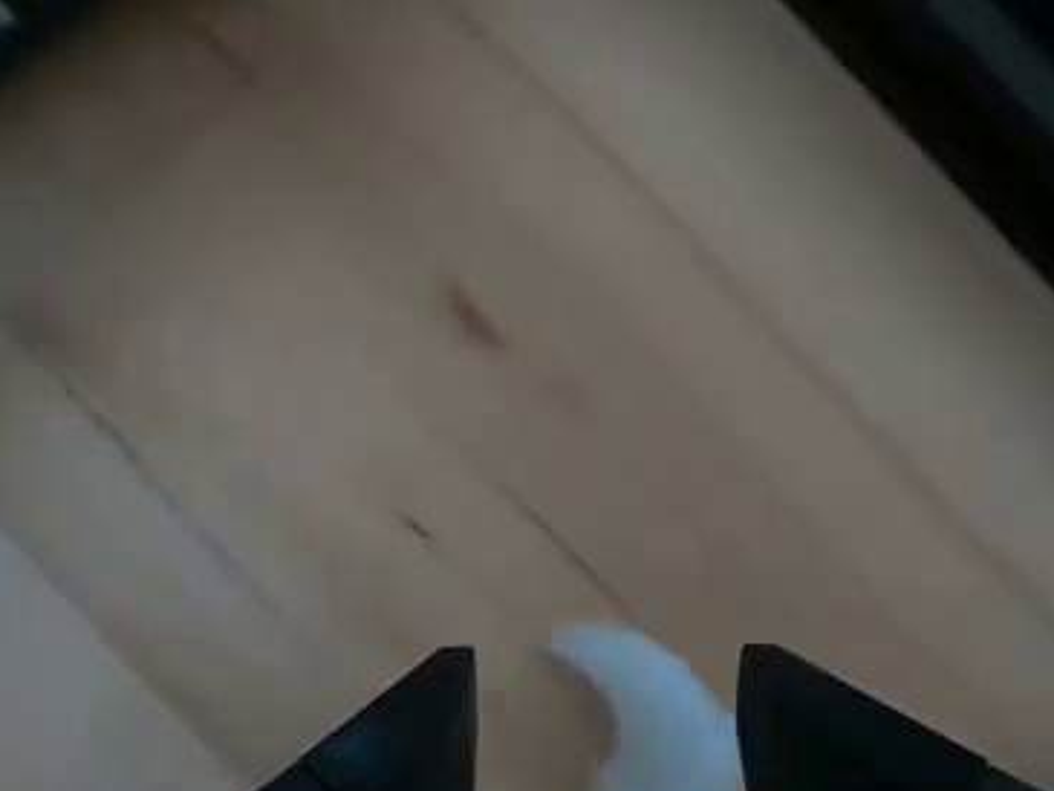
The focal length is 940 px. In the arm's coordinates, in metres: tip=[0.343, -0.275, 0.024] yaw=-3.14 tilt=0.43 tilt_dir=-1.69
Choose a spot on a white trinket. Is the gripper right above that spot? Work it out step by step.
White trinket: at (648, 731)
Spot straight below the gripper: (581, 662)
Gap right in the image ~ 0.010 m
Gap up in the image ~ -0.010 m
Image right, in the arm's axes = (cos(yaw), sin(yaw)) = (cos(-3.14), sin(-3.14)) = (-1.000, -0.002)
Image up, in the arm's axes = (-sin(yaw), cos(yaw)) = (0.002, -1.000)
Move = gap right * image right + gap up * image up = 0.010 * (-1.000, -0.002) + (-0.010) * (0.002, -1.000) = (-0.010, 0.010) m
Goal = tip + move = (0.343, -0.275) + (-0.010, 0.010) = (0.333, -0.265) m
Distance to move = sqrt((-0.010)**2 + 0.010**2) = 0.014 m
Lined up (within 0.02 m)? 0.014 < 0.02, so yes
